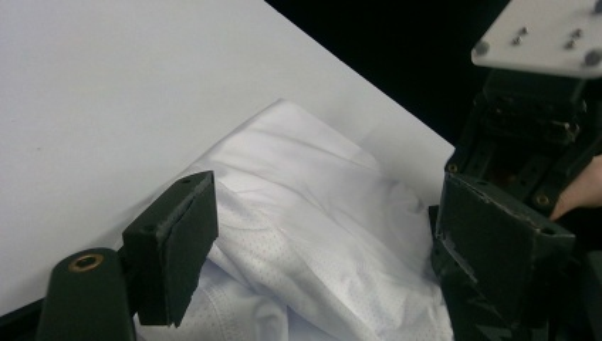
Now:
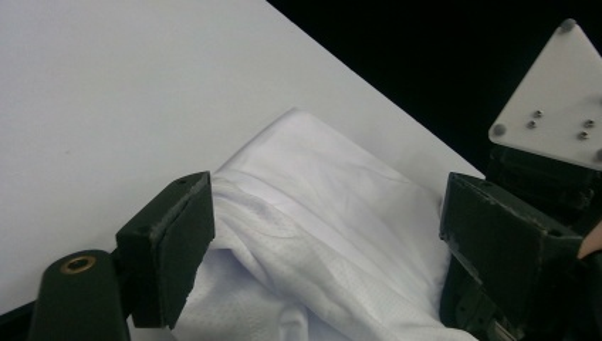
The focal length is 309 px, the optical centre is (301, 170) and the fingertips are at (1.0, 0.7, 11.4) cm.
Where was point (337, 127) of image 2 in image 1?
[319, 115]
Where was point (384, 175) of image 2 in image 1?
[362, 160]
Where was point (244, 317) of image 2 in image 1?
[216, 314]
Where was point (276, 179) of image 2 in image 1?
[254, 169]
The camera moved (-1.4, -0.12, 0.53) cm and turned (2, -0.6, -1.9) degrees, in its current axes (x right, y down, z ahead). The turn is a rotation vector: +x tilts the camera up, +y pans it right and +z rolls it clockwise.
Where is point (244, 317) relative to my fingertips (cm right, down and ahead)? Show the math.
Match in image 1: (216, 314)
Lens distortion: small
Corrected for the turn = (216, 314) rotated by (-2, 0.6, 1.9) degrees = (213, 324)
Disparity in x = 213 − 244 = -31 px
Pixels from centre = 213 − 301 = -88 px
Depth = (focal length × move right − pixels from centre × move ahead) / disparity = (309 × (-1.4) − (-88) × 0.53) / (-31) = (-432.6 − (-46.64)) / (-31) = -385.96 / (-31) = 12.5 cm
Right of the camera = (x − centre x) × depth / focal length = (244 − 301) × 12.5 / 309 = -2.3 cm
Down from the camera = (y − centre y) × depth / focal length = (317 − 170) × 12.5 / 309 = 5.9 cm
Offset = (right, down, depth) − fingertips = (-2.3, 5.9, 12.5) − (1.0, 0.7, 11.4) = (-3.3, 5.2, 1.1) cm
Between the fingers? no
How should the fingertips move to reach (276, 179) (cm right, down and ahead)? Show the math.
Match in image 1: (254, 169)
Lens distortion: small
Corrected for the turn = (254, 169) rotated by (-2, 0.6, 1.9) degrees = (257, 178)
Disparity in x = 257 − 276 = -19 px
Pixels from centre = 257 − 301 = -44 px
Depth = (focal length × move right − pixels from centre × move ahead) / disparity = (309 × (-1.4) − (-44) × 0.53) / (-19) = (-432.6 − (-23.32)) / (-19) = -409.28 / (-19) = 21.5 cm
Right of the camera = (x − centre x) × depth / focal length = (276 − 301) × 21.5 / 309 = -1.7 cm
Down from the camera = (y − centre y) × depth / focal length = (179 − 170) × 21.5 / 309 = 0.6 cm
Offset = (right, down, depth) − fingertips = (-1.7, 0.6, 21.5) − (1.0, 0.7, 11.4) = (-2.7, -0.1, 10.1) cm
Between the fingers? no
